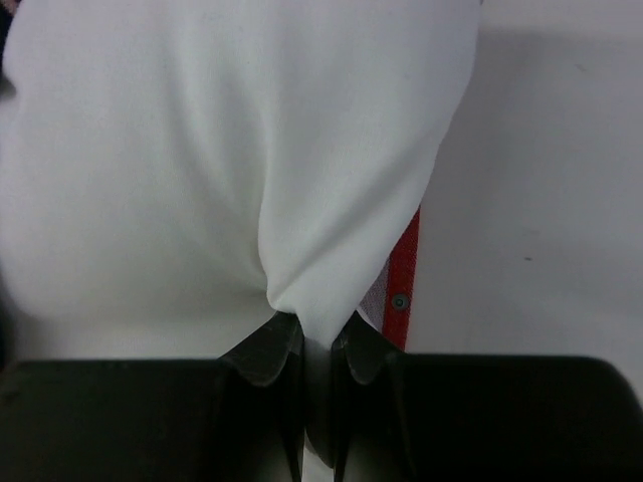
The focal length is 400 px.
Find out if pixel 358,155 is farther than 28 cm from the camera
Nope.
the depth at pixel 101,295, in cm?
19.5 cm.
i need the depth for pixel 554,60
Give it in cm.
24.0 cm.
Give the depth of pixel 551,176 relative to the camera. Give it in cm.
24.3 cm.
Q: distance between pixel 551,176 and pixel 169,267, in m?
0.228 m.
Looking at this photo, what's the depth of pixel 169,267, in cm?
18.2 cm.
